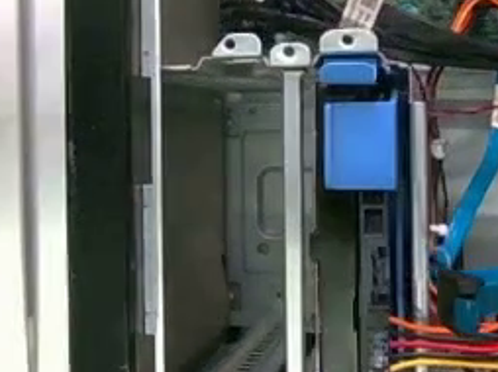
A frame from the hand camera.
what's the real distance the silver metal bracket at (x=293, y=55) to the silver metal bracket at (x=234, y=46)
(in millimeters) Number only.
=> 20
